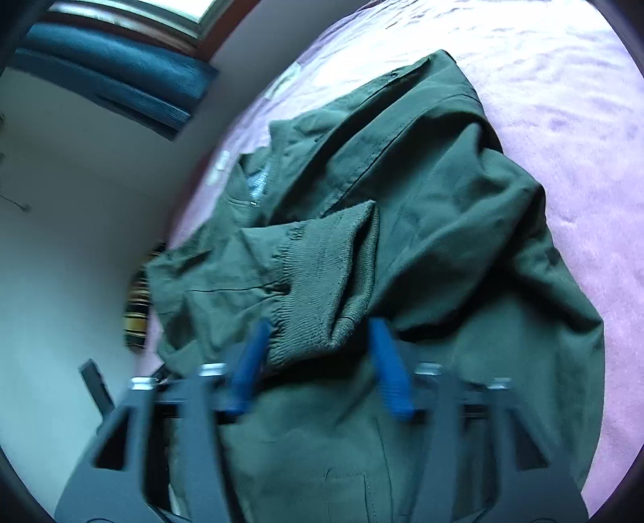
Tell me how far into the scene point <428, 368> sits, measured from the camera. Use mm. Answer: 76
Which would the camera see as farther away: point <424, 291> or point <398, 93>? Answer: point <398, 93>
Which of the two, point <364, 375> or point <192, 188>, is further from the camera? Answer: point <192, 188>
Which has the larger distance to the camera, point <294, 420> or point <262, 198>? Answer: point <262, 198>
